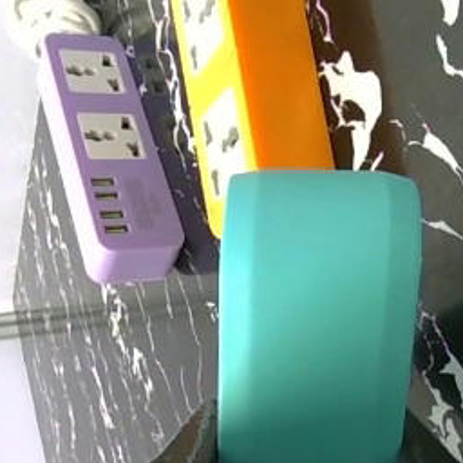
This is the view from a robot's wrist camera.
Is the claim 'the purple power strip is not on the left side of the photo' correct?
no
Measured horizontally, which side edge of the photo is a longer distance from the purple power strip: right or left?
right
